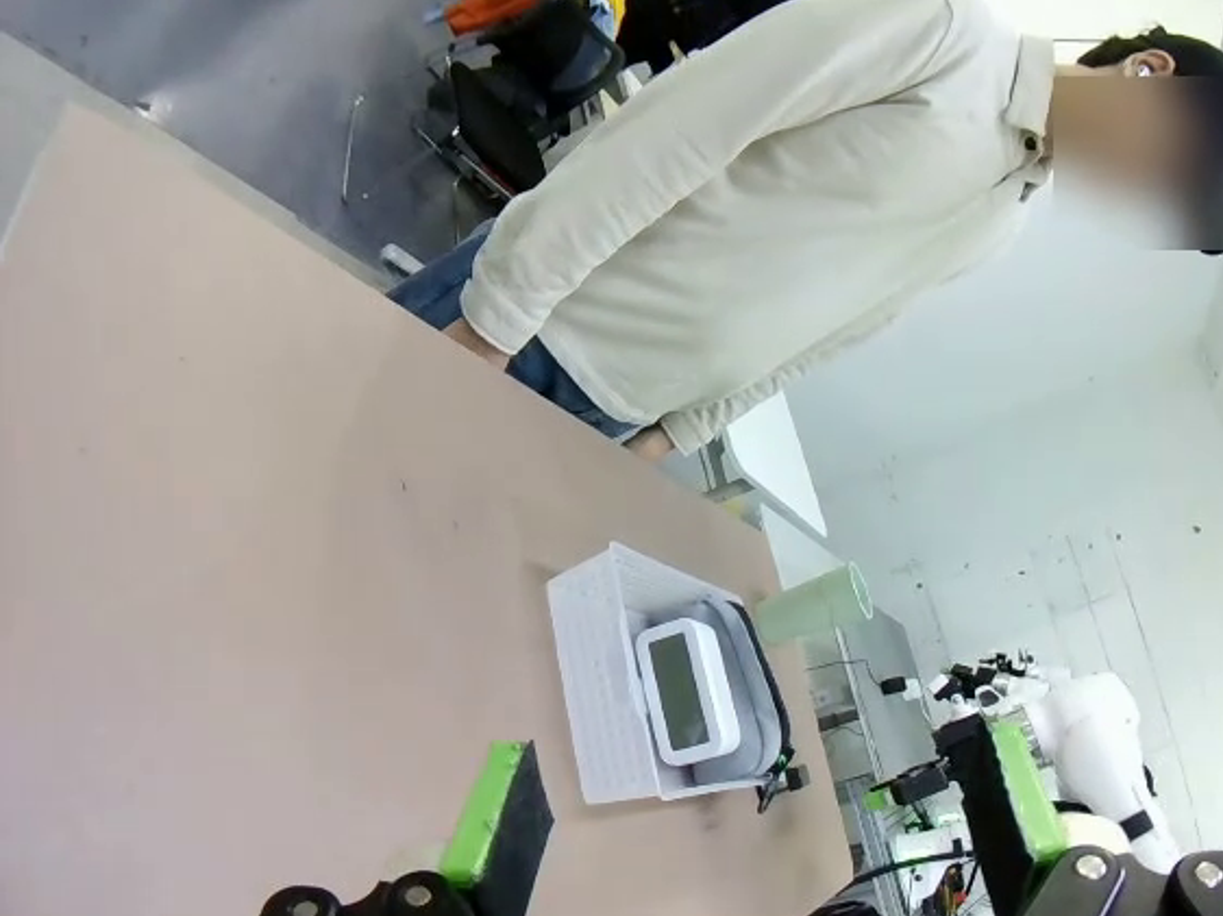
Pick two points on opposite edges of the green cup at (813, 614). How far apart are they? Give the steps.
True size ≈ 8.2 cm
Edge pixels: (801, 584), (823, 636)
Size in pixels = √((823 − 801)² + (636 − 584)²) = 56 px
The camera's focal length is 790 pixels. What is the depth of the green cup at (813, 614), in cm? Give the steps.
Distance = focal length × true size / size in pixels = 790 × 8.2 / 56 = 115.7 cm
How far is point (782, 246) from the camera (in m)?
0.746
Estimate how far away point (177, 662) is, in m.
0.324
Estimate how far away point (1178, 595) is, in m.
3.202
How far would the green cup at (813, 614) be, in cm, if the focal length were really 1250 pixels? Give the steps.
Distance = focal length × true size / size in pixels = 1250 × 8.2 / 56 = 183.0 cm
